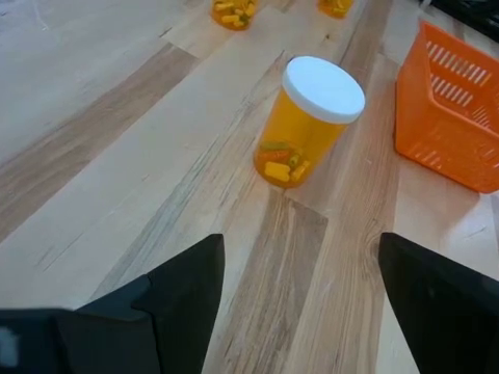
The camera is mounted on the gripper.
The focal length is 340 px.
Q: If the image were rotated a full 360 degrees, which side would the orange basket seen at (470, 128) be on, right or left?
[A] left [B] right
A: [B] right
Q: If the camera were level and pointing due north, would the orange basket seen at (470, 128) be toward the west or east?
[A] west [B] east
A: [B] east
